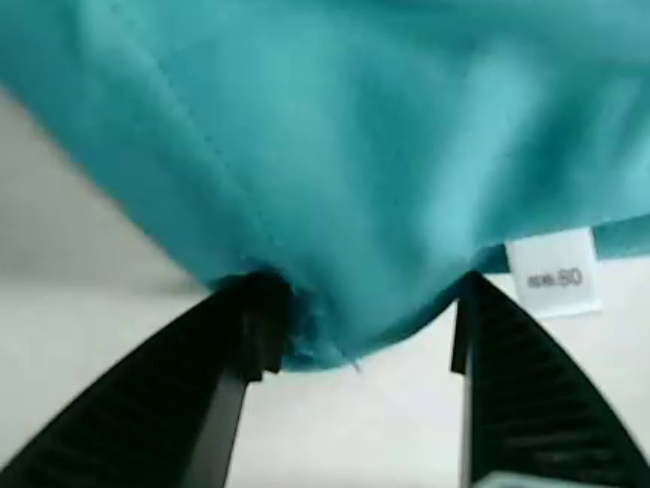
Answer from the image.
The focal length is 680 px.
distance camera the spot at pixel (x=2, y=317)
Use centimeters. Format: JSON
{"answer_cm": 12.8}
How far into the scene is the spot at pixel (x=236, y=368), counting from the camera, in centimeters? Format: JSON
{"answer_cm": 11.3}
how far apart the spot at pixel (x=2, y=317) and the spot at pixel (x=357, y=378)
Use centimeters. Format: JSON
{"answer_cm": 7.5}
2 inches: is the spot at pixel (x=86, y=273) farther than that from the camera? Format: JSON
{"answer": true}
